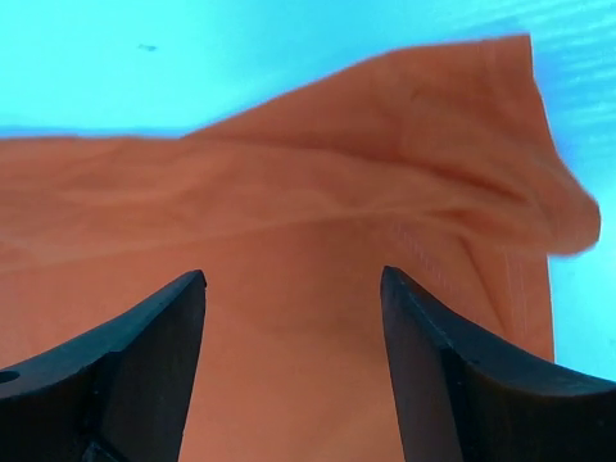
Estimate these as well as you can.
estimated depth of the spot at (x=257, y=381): 11.9 inches
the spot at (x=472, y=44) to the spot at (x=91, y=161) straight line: 8.0 inches
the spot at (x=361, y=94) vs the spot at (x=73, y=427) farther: The spot at (x=361, y=94)
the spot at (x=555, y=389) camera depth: 2.5 inches
